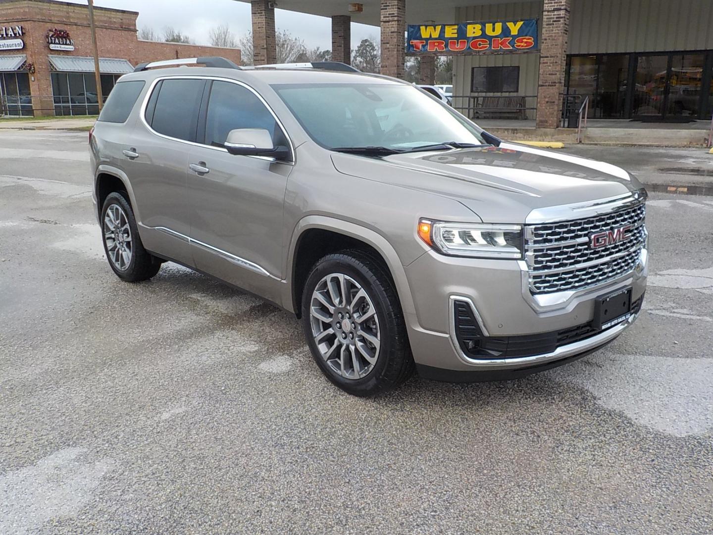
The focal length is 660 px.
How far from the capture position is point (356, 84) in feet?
16.1

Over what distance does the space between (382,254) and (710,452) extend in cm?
191

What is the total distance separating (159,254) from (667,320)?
4134 mm

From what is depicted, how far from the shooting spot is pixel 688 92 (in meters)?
23.9

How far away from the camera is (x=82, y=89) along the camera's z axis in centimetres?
4484

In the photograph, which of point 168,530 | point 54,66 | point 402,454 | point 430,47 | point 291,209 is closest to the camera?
point 168,530

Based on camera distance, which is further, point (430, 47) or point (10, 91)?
point (10, 91)

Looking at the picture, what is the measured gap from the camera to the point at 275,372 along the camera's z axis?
4234 millimetres

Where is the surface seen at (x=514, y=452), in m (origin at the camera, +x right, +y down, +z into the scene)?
(0.79, 0.93, 3.29)

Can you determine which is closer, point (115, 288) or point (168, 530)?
point (168, 530)

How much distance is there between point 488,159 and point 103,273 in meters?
4.28

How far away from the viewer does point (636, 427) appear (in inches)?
138

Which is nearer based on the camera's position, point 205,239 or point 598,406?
point 598,406

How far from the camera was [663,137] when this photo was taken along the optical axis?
757 inches

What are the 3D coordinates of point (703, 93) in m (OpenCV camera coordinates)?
(12.58, -6.29, 23.77)

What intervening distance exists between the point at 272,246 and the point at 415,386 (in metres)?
1.27

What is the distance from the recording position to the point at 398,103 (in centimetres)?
495

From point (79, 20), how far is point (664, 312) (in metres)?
47.8

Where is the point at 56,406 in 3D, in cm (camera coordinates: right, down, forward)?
(-175, 81, 381)

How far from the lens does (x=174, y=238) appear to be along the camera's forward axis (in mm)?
5203

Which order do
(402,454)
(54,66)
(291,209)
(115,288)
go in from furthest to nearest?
(54,66), (115,288), (291,209), (402,454)

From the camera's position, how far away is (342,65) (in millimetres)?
5531

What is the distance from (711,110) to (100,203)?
2374 cm
